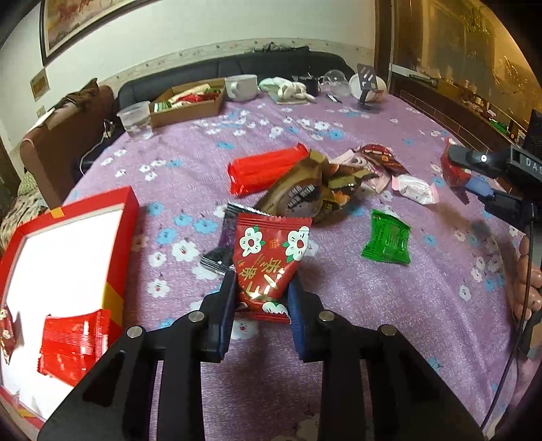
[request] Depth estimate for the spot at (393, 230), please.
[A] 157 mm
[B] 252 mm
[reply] [A]
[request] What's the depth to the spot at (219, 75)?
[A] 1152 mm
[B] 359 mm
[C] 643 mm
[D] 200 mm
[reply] [A]
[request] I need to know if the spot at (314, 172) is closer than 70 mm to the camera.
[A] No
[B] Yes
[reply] [A]
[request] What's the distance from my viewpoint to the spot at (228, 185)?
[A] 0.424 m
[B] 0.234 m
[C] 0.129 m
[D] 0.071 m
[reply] [B]
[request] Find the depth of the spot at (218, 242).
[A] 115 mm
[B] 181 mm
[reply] [B]
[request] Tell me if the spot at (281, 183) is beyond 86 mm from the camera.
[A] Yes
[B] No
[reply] [A]
